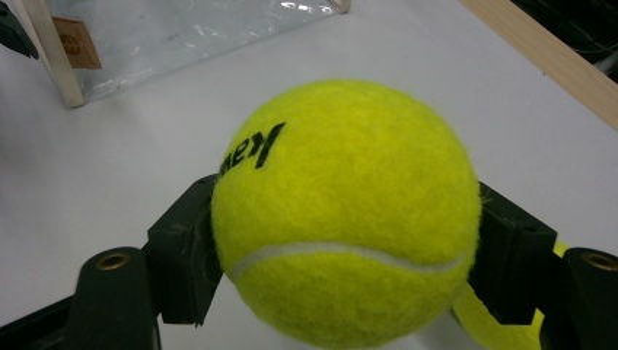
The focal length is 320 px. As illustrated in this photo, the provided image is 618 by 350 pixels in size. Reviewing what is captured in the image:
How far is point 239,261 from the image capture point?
0.214ft

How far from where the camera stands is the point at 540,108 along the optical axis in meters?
0.277

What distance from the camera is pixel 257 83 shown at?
0.253 meters

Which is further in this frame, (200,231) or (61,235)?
(61,235)

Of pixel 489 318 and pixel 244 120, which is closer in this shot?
pixel 489 318

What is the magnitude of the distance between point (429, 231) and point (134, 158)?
0.209 m

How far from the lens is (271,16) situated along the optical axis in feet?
0.951

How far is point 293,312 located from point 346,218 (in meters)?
0.022

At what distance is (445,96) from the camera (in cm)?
27.0

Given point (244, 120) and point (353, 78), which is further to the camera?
point (353, 78)

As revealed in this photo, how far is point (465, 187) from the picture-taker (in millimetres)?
63

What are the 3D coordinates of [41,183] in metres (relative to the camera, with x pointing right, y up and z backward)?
(-0.168, -0.006, -0.198)

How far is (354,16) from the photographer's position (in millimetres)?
304

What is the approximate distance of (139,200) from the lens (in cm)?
20.0

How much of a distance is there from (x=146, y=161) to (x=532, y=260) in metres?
0.215

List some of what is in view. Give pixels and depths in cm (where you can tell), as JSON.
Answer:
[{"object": "clear bag", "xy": [181, 35]}, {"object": "yellow tennis ball", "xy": [343, 212], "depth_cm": 5.6}]

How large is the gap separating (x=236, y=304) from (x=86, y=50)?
7.30 inches

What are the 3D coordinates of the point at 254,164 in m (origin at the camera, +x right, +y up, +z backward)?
(-0.011, 0.002, -0.065)
